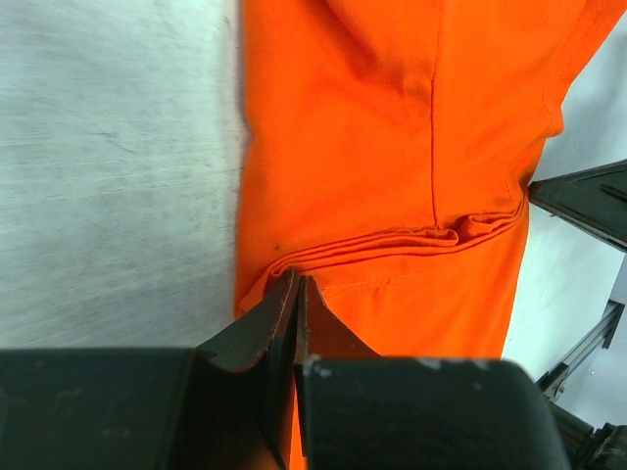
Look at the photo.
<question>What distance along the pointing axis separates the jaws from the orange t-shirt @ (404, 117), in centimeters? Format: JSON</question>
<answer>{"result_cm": 6.6}</answer>
